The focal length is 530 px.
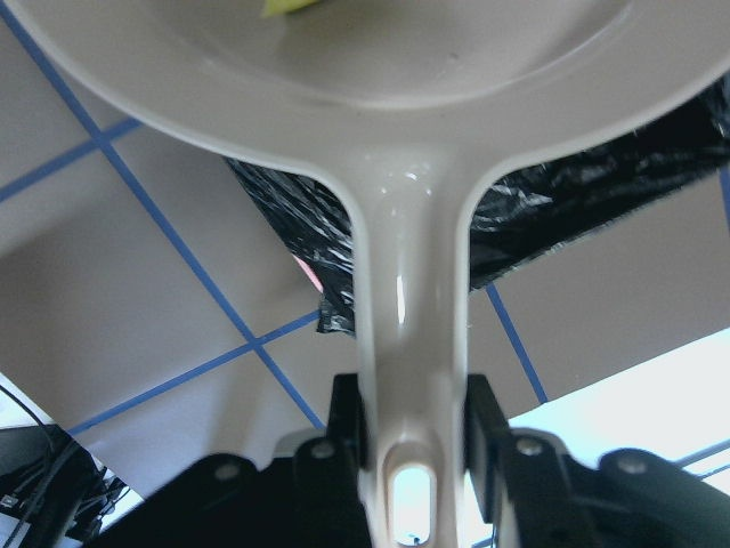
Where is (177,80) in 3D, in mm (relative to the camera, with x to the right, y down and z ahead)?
(-60, -59, 162)

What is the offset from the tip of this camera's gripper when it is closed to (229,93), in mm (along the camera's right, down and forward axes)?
(-58, -97, 14)

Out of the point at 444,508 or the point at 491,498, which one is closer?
the point at 491,498

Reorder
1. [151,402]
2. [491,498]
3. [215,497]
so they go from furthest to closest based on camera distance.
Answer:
1. [151,402]
2. [491,498]
3. [215,497]

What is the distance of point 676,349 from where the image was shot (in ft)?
1.951

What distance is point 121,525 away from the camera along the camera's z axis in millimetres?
87

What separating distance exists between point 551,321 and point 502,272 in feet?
0.564

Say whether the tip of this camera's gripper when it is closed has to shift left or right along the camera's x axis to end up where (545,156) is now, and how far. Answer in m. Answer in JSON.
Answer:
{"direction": "right", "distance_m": 0.036}

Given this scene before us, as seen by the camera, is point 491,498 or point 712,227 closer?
point 491,498

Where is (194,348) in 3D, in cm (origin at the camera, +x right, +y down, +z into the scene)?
(-18.0, 7.6, 53.5)

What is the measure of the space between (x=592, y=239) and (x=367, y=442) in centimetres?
43.5

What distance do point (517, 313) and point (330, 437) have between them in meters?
0.463

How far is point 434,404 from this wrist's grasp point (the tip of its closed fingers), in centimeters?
1.6

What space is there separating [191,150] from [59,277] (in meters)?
0.179

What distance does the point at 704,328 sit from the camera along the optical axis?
580 mm

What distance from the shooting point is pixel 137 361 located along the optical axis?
0.537m

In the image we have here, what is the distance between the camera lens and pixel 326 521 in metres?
0.080

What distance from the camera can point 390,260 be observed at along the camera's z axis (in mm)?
142

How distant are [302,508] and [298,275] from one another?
1.408ft

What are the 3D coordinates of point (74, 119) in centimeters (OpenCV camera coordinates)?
(-23.9, -12.3, 42.5)

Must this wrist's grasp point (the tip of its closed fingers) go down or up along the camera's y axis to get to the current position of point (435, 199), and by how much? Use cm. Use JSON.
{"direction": "up", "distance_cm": 5.8}

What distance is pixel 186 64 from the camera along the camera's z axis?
17.1cm

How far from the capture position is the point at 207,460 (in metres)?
0.104

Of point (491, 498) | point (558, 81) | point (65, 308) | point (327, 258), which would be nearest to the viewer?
point (491, 498)

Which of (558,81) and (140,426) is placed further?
(140,426)

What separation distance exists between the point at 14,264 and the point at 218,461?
0.479 m

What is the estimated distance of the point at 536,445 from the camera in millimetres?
109
